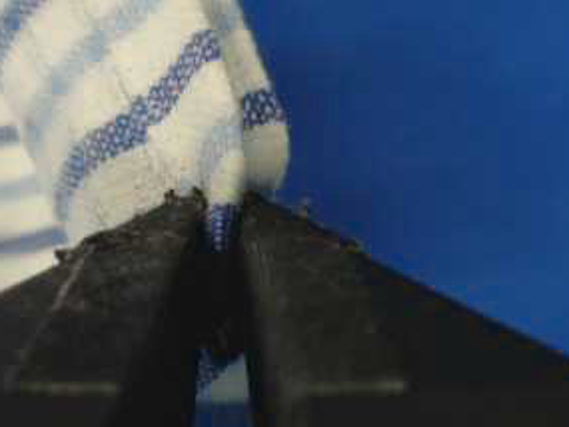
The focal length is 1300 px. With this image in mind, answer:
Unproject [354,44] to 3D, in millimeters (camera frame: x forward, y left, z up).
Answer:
(328, -18, 43)

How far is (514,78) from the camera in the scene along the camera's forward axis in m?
0.330

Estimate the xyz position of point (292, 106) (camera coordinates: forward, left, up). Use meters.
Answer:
(0.320, -0.002, 0.026)

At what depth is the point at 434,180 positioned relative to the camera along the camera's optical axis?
1.041ft

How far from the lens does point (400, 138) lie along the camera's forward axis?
1.051 ft

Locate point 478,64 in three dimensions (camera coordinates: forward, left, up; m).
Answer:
(0.330, -0.049, 0.038)

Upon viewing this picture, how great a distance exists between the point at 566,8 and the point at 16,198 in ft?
0.489

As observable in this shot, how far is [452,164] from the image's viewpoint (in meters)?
0.319

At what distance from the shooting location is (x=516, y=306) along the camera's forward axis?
308 millimetres

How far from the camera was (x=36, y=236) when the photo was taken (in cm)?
29.6

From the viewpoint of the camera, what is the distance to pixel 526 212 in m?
0.317

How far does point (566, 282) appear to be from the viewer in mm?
311

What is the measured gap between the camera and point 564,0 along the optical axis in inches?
13.36
